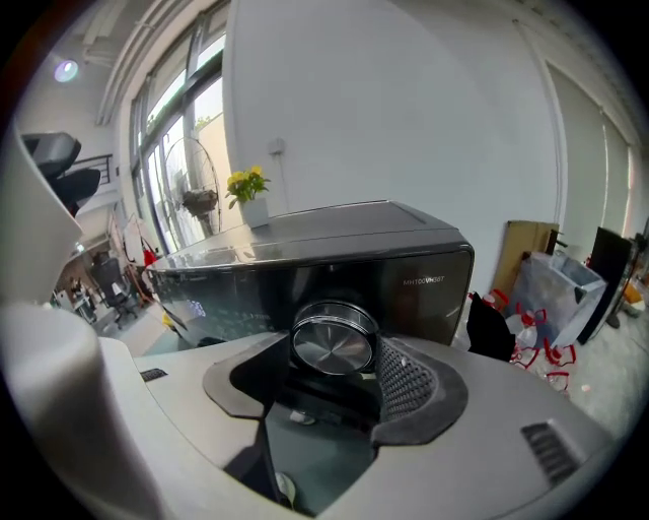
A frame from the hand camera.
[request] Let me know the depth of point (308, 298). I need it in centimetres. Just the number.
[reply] 10.7
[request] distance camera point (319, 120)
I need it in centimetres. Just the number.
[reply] 64.1
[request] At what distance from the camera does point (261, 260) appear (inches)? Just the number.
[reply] 4.4
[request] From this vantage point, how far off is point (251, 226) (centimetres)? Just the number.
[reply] 35.8
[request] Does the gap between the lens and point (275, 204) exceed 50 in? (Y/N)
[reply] N
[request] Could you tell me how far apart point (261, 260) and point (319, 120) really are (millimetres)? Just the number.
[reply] 898
